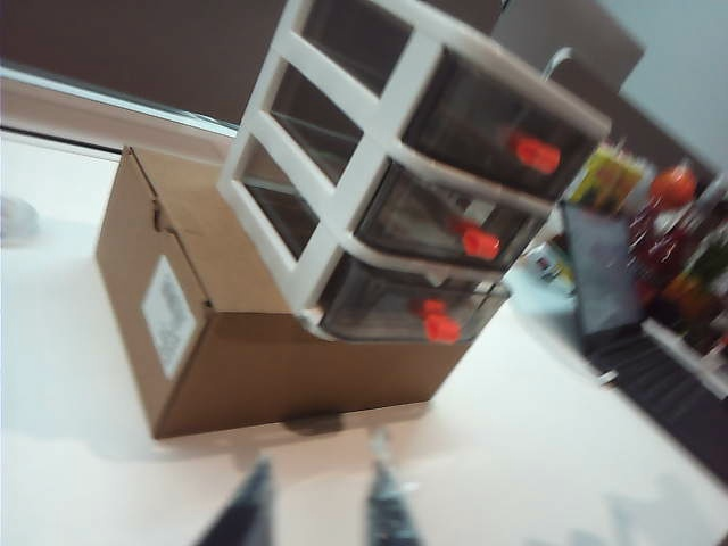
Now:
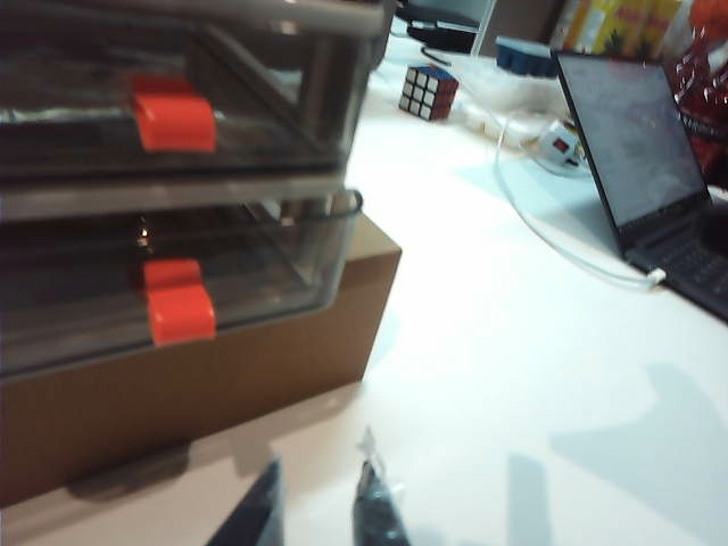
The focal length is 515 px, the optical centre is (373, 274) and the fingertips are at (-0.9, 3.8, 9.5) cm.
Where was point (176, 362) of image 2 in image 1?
[358, 358]
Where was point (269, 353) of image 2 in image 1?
[401, 365]
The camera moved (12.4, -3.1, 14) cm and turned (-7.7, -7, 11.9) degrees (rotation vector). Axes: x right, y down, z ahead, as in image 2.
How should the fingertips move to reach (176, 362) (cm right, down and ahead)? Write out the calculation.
Same point in image 1: (358, 358)
Lens distortion: small
Without the rotation = (358, 358) rotated by (7.7, 7, -11.9) degrees = (431, 284)
Disparity in x = 431 - 176 = 255 px
Pixels from centre = 431 - 373 = 58 px
Depth = (focal length * move right - pixels from centre * move ahead) / disparity = (515 * 12.4 - 58 * 14) / 255 = (6386 - 812) / 255 = 5574 / 255 = 21.9 cm
Right of the camera = (x - centre x) * depth / focal length = (176 - 373) * 21.9 / 515 = -8.4 cm
Down from the camera = (y - centre y) * depth / focal length = (362 - 274) * 21.9 / 515 = 3.7 cm
Offset = (right, down, depth) - fingertips = (-8.4, 3.7, 21.9) - (-0.9, 3.8, 9.5) = (-7.5, -0.1, 12.4) cm
Between the fingers? no
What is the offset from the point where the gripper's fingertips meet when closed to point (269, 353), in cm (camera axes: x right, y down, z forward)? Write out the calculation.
Same point in image 1: (401, 365)
Lens distortion: small
Without the rotation = (401, 365) rotated by (7.7, 7, -11.9) degrees = (475, 282)
Disparity in x = 475 - 269 = 206 px
Pixels from centre = 475 - 373 = 102 px
Depth = (focal length * move right - pixels from centre * move ahead) / disparity = (515 * 12.4 - 102 * 14) / 206 = (6386 - 1428) / 206 = 4958 / 206 = 24.1 cm
Right of the camera = (x - centre x) * depth / focal length = (269 - 373) * 24.1 / 515 = -4.9 cm
Down from the camera = (y - centre y) * depth / focal length = (353 - 274) * 24.1 / 515 = 3.7 cm
Offset = (right, down, depth) - fingertips = (-4.9, 3.7, 24.1) - (-0.9, 3.8, 9.5) = (-4.0, -0.1, 14.6) cm
Between the fingers? no
